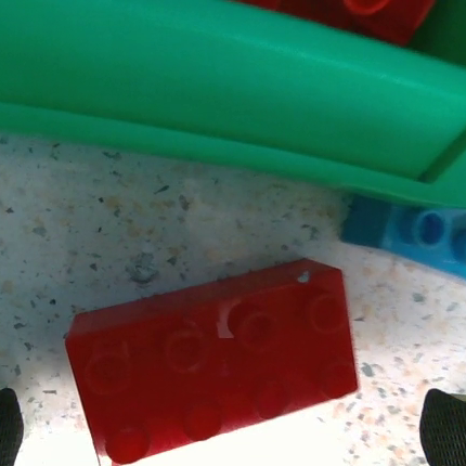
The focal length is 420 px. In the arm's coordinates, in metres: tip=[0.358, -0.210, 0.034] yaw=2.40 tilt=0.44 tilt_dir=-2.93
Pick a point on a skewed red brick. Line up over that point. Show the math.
Skewed red brick: pixel (214, 363)
Going straight down, the gripper lands at: (220, 413)
Error right in the image ≈ -0.002 m
Error up in the image ≈ 0.011 m
Image right, in the arm's axes = (cos(yaw), sin(yaw)) = (cos(2.40), sin(2.40)) = (-0.737, 0.675)
Image up, in the arm's axes = (-sin(yaw), cos(yaw)) = (-0.675, -0.737)
Move = error right × image right + error up × image up = -0.002 × (-0.737, 0.675) + 0.011 × (-0.675, -0.737) = (-0.006, -0.009) m
Target = tip + move = (0.358, -0.210) + (-0.006, -0.009) = (0.352, -0.219) m
Length of the move = √((-0.006)² + (-0.009)²) = 0.011 m
Lined up before moving (within 0.02 m)? 0.011 < 0.02, so yes
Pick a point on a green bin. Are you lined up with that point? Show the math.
Green bin: pixel (194, 87)
Going straight down, the gripper lands at: (220, 413)
Error right in the image ≈ -0.009 m
Error up in the image ≈ 0.063 m
Image right, in the arm's axes = (cos(yaw), sin(yaw)) = (cos(2.40), sin(2.40)) = (-0.737, 0.675)
Image up, in the arm's axes = (-sin(yaw), cos(yaw)) = (-0.675, -0.737)
Move = error right × image right + error up × image up = -0.009 × (-0.737, 0.675) + 0.063 × (-0.675, -0.737) = (-0.036, -0.053) m
Target = tip + move = (0.358, -0.210) + (-0.036, -0.053) = (0.322, -0.263) m
Length of the move = √((-0.036)² + (-0.053)²) = 0.064 m
Lined up (within 0.02 m)? 0.064 ≥ 0.02, so no
